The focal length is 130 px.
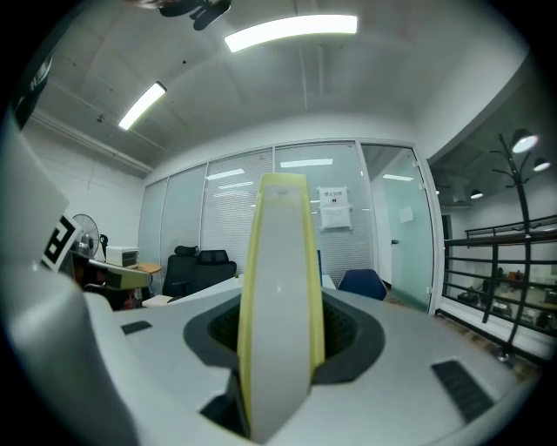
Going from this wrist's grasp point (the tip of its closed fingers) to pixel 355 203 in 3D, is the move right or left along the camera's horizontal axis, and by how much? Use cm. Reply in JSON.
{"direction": "right", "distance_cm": 81.1}

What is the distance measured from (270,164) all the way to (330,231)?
1114 millimetres

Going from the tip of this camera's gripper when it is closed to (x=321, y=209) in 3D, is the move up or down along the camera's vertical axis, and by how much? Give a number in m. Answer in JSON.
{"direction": "up", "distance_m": 0.196}

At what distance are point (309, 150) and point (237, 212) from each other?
122.1 centimetres

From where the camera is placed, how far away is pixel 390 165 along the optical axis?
4.440 ft

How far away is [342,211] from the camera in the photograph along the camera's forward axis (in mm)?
1343

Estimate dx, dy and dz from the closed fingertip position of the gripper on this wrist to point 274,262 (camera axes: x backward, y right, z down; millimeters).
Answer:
(20, 1, -26)

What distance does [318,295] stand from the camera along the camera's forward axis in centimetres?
7.9

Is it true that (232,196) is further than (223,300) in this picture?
Yes

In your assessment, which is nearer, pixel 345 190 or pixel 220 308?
pixel 220 308

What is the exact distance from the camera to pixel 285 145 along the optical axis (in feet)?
5.214

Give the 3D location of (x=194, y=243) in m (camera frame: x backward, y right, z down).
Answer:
(-1.682, -1.278, 0.303)

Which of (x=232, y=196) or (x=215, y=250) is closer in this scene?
(x=215, y=250)

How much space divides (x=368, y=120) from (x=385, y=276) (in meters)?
2.526

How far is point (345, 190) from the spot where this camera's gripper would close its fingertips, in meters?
1.503

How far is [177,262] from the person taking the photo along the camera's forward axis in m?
1.383

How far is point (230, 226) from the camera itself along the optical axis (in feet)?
5.247

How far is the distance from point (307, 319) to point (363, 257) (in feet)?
4.853

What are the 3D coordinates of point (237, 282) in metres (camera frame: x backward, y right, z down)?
(-1.103, -0.417, 0.549)

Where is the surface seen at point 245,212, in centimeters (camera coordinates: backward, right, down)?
(-158.3, -45.6, -12.9)

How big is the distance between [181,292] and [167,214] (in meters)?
1.637

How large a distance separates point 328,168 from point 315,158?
206 millimetres

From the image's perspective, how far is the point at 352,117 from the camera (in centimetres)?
145.9

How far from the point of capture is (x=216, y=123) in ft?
6.512

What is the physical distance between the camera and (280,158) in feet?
5.250

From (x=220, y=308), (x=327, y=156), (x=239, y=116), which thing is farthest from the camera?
(x=239, y=116)

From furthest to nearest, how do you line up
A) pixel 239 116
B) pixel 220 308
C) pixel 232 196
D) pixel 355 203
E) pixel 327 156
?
pixel 239 116 → pixel 232 196 → pixel 327 156 → pixel 355 203 → pixel 220 308
